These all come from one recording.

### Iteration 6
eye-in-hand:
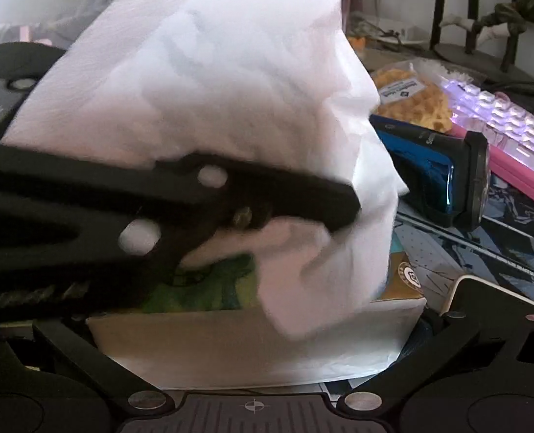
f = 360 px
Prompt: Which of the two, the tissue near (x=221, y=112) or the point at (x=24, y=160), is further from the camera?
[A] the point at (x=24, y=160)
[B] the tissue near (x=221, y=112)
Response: B

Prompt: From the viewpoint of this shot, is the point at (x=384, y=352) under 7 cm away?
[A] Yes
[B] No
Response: B

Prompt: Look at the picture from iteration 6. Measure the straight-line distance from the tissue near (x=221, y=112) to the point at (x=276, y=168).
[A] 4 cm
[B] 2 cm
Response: B


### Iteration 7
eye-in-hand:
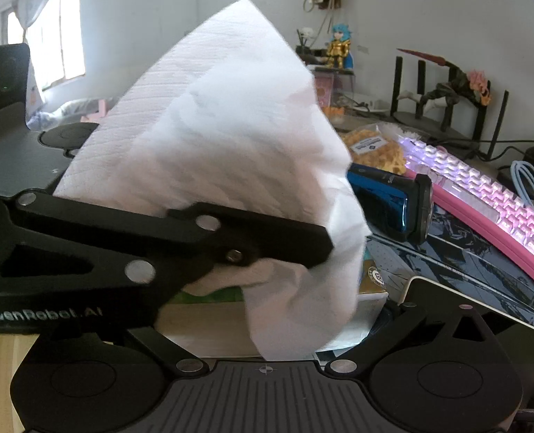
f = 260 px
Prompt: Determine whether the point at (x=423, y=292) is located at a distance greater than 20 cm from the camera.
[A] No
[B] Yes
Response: A

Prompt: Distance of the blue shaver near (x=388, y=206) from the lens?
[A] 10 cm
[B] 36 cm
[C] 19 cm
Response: C

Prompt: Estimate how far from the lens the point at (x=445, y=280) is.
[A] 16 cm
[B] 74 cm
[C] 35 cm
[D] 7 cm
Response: A

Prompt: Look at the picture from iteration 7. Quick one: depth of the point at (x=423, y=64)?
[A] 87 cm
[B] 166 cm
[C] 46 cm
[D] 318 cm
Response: C

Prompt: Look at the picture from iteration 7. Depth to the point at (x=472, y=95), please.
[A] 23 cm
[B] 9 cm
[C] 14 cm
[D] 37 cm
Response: D

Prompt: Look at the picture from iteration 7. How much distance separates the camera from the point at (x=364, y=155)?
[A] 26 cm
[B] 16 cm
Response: A

